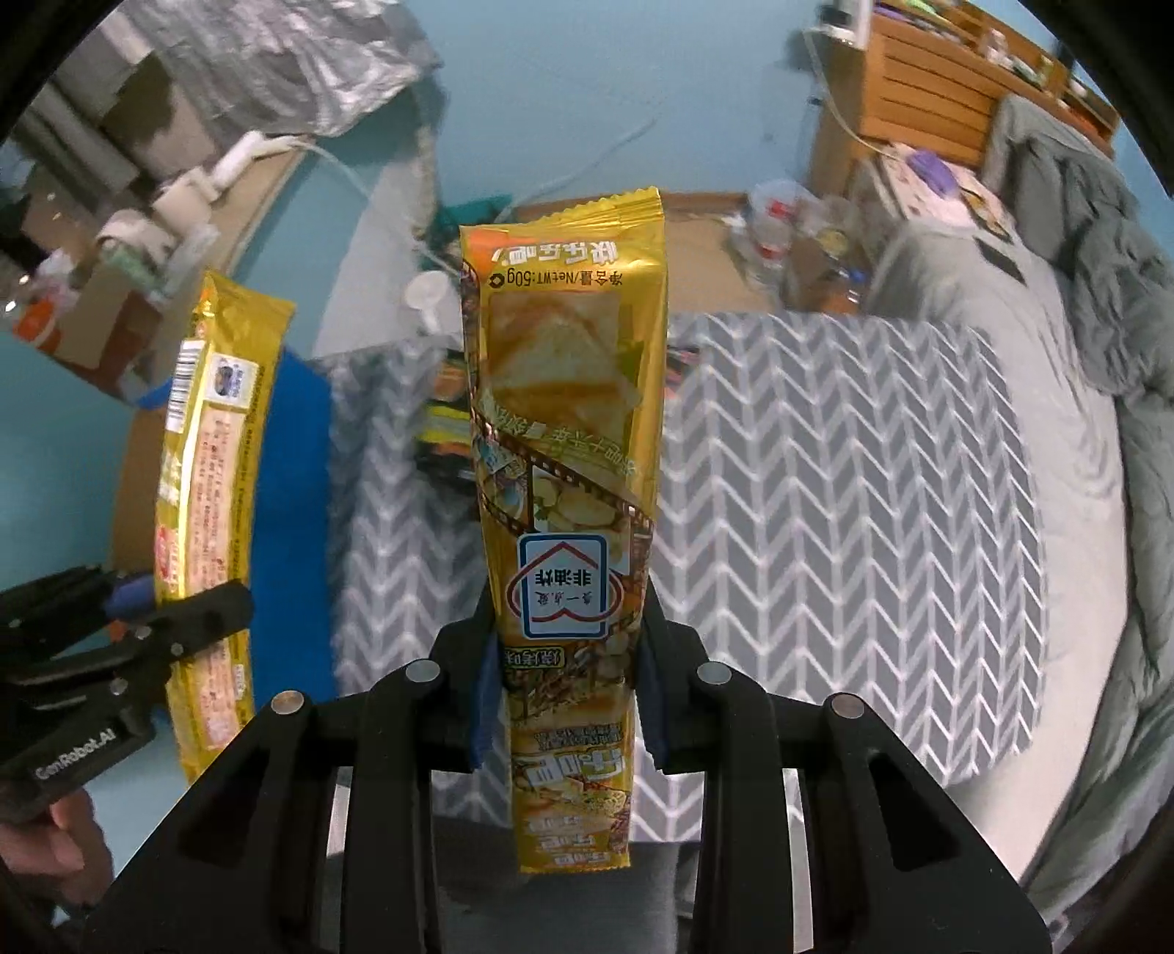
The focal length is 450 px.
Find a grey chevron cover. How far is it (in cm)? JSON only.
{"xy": [845, 525], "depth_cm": 26.1}
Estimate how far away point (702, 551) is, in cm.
27.5
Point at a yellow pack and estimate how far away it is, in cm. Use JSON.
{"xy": [560, 296], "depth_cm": 7.6}
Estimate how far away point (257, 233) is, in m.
0.54
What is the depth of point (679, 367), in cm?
31.2
